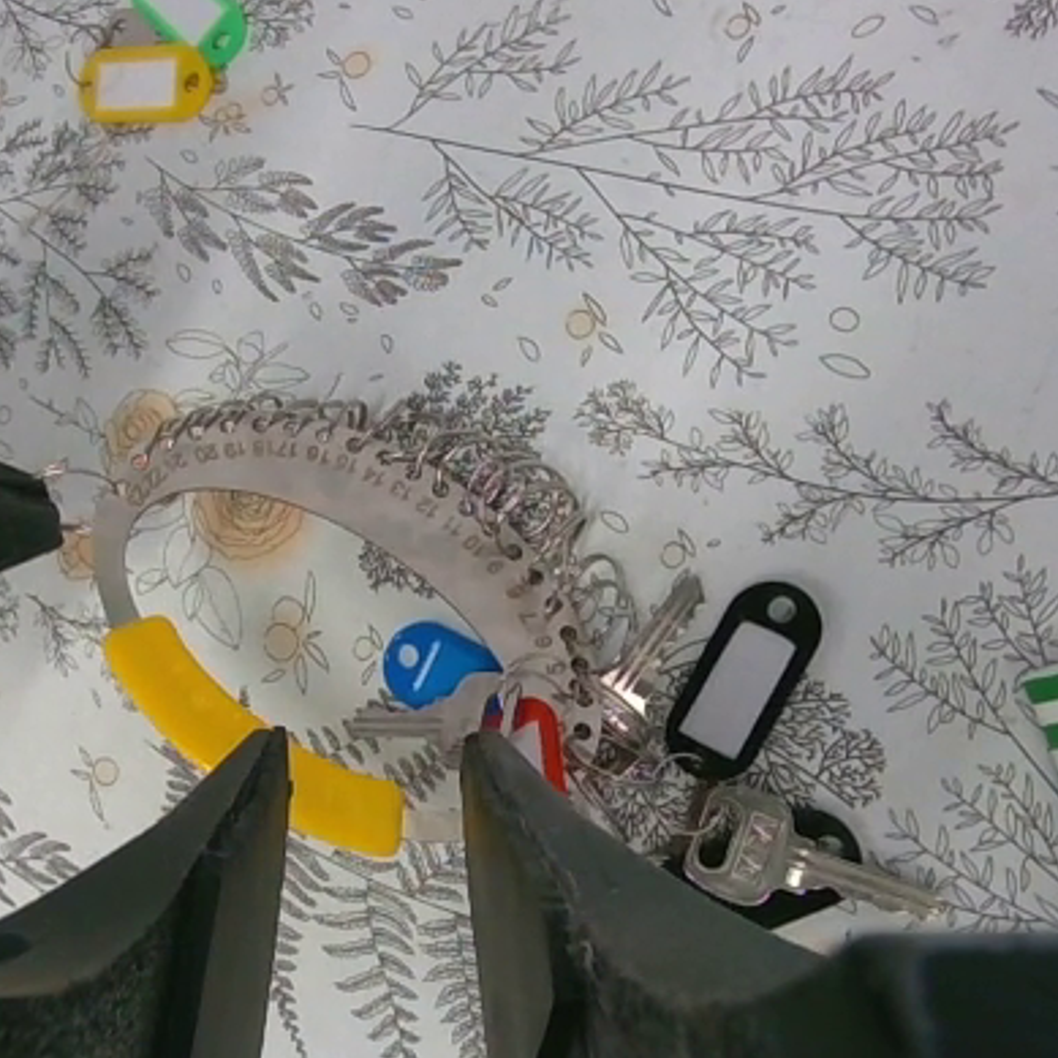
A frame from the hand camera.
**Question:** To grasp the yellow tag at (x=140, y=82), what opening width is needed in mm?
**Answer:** 23 mm

